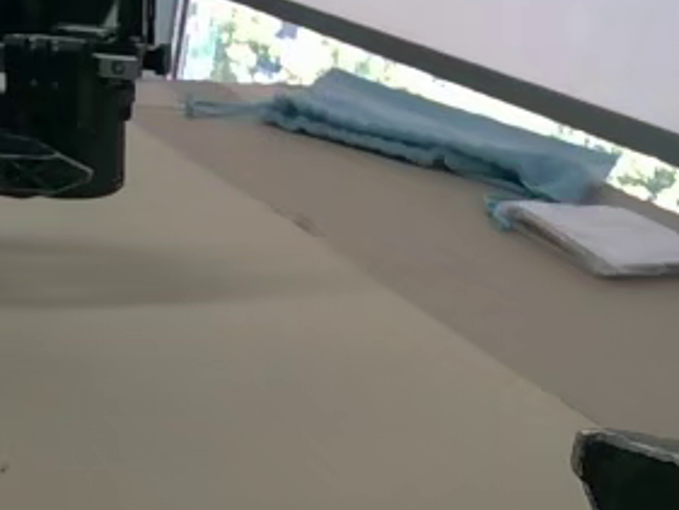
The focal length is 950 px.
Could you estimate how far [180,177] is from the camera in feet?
2.056

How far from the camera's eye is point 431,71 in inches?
48.19

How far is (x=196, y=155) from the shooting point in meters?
0.682

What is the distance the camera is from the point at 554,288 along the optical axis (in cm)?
58.3

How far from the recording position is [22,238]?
0.462 metres

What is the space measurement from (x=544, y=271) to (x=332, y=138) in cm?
26.8

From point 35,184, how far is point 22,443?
0.428 ft

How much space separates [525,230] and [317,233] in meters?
0.171

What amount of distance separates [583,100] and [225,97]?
41.4cm

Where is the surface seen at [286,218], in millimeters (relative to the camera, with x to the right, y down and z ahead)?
(-33, -21, 591)

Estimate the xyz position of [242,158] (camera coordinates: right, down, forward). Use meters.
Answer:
(-0.072, -0.070, 0.709)

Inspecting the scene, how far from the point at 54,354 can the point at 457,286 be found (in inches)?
10.05

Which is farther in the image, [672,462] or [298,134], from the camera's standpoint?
[298,134]

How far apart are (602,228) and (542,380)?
259 mm

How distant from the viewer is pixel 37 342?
36.9cm

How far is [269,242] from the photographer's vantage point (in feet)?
1.790

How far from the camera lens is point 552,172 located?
784 mm

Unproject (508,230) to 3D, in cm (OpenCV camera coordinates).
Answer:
(11.4, -1.5, 67.7)

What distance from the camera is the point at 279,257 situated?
0.528 meters
